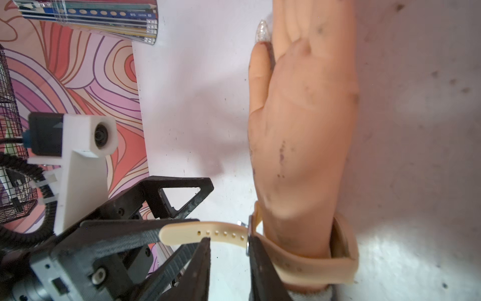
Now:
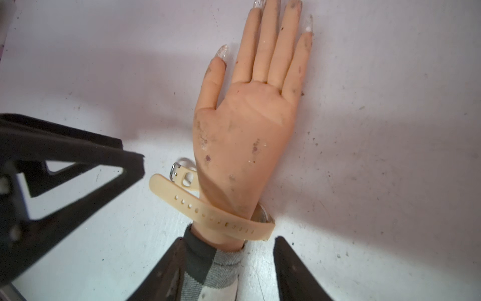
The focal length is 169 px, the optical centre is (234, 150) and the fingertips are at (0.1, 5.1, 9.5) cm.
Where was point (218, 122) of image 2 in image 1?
[259, 126]
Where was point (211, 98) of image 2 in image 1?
[258, 97]
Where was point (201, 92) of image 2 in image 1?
[250, 95]
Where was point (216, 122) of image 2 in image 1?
[257, 126]
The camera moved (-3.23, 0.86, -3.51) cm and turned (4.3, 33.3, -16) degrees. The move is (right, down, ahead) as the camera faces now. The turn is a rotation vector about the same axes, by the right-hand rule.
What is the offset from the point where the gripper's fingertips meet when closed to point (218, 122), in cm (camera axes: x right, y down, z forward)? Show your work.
Match in image 1: (259, 126)
Lens distortion: small
With the camera's turn undone = (259, 126) rotated by (-4.3, -33.3, 16) degrees = (162, 131)
Shift in x = 162 - 218 = -56 px
Pixels from centre = 162 - 234 = -72 px
Depth = (focal length * move right - pixels from centre * move ahead) / shift = (169 * (-3.23) - (-72) * (-3.51)) / (-56) = (-545.87 - 252.72) / (-56) = -798.59 / (-56) = 14.3 cm
Right of the camera ~ -1.3 cm
Down from the camera ~ -2.2 cm
From the fingertips = (right, down, depth) - fingertips = (-1.3, -2.2, 14.3) - (0.1, 5.1, 9.5) = (-1.4, -7.3, 4.8) cm
Between the fingers? no
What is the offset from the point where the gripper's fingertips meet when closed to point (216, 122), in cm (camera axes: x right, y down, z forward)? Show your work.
Match in image 1: (257, 126)
Lens distortion: small
With the camera's turn undone = (257, 126) rotated by (-4.3, -33.3, 16) degrees = (160, 131)
Shift in x = 160 - 216 = -56 px
Pixels from centre = 160 - 234 = -74 px
Depth = (focal length * move right - pixels from centre * move ahead) / shift = (169 * (-3.23) - (-74) * (-3.51)) / (-56) = (-545.87 - 259.74) / (-56) = -805.61 / (-56) = 14.4 cm
Right of the camera ~ -1.5 cm
Down from the camera ~ -2.2 cm
From the fingertips = (right, down, depth) - fingertips = (-1.5, -2.2, 14.4) - (0.1, 5.1, 9.5) = (-1.6, -7.3, 4.9) cm
Between the fingers? no
